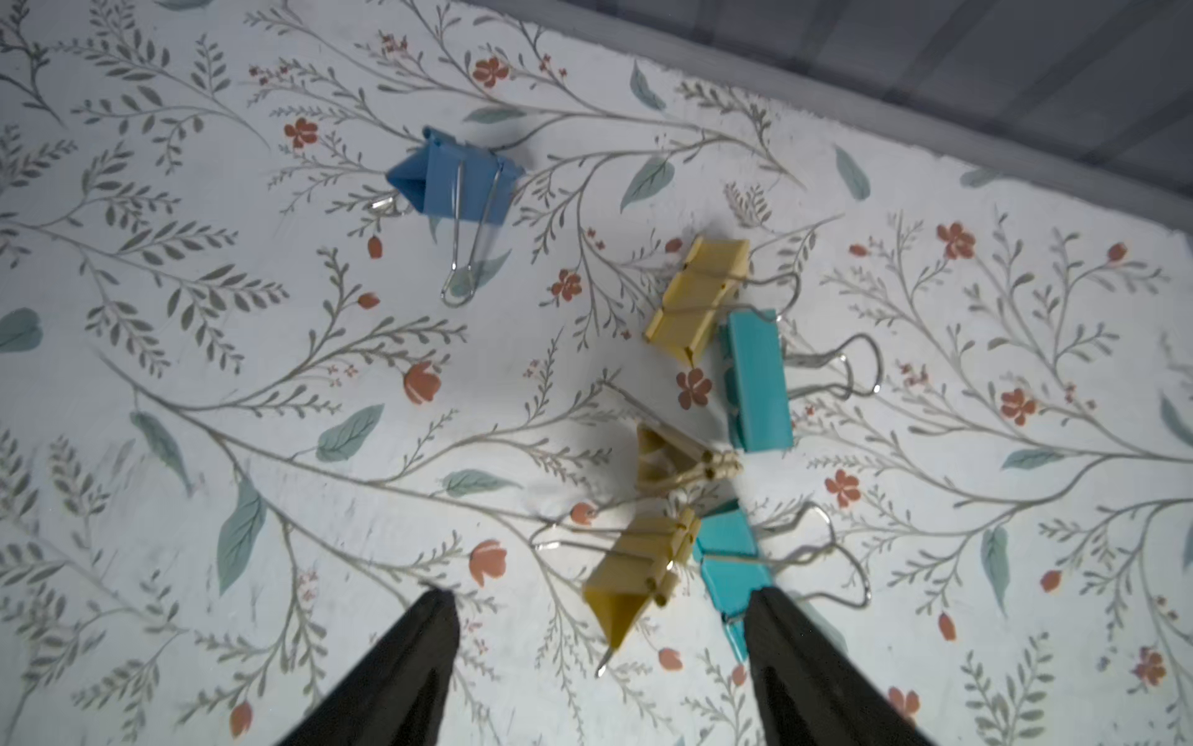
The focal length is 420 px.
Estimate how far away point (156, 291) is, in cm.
17.9
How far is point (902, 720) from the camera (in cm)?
6.1
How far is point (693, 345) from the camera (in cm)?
16.5
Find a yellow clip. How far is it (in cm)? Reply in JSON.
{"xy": [681, 327], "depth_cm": 17.0}
